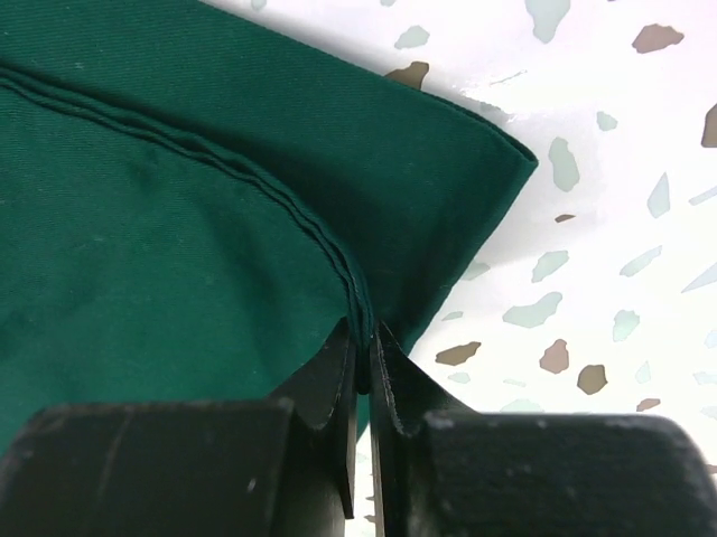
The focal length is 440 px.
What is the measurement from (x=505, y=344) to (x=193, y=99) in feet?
0.45

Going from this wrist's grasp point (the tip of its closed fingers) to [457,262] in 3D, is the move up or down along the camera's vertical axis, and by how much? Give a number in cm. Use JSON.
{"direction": "up", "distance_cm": 2.2}

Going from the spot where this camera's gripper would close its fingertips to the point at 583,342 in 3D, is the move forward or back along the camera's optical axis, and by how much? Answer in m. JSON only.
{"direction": "forward", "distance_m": 0.024}

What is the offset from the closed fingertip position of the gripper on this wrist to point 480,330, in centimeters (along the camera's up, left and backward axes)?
(-0.3, -4.5, -2.1)

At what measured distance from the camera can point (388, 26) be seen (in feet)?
0.35

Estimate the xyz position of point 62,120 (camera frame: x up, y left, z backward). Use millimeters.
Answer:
(44, 86, -122)

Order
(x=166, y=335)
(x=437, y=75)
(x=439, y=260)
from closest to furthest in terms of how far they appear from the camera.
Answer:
1. (x=437, y=75)
2. (x=439, y=260)
3. (x=166, y=335)

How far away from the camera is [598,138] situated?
0.12 metres

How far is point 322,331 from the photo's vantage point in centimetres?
16.7

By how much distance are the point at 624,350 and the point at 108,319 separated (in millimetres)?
203

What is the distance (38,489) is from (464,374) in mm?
171

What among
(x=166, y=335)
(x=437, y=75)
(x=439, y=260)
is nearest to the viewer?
(x=437, y=75)

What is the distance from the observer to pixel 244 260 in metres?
0.15

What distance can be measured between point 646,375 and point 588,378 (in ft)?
0.08

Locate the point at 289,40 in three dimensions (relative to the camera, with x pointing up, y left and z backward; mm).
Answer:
(58, 19, -108)

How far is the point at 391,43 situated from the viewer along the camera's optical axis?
109mm

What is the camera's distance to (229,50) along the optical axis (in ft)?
0.36

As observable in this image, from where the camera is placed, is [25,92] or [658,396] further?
[658,396]

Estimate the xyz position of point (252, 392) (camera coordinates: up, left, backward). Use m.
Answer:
(-0.051, 0.050, -0.193)

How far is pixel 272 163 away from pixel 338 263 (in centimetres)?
3.8

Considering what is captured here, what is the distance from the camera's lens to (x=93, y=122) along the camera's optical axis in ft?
0.40

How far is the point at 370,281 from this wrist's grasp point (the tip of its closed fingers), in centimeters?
1.6

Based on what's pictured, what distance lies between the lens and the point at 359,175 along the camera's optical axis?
0.13 m

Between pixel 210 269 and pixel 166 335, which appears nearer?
pixel 210 269

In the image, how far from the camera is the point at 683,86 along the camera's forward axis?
0.11 m

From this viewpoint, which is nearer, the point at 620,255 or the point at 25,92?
the point at 25,92

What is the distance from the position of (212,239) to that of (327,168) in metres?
0.05
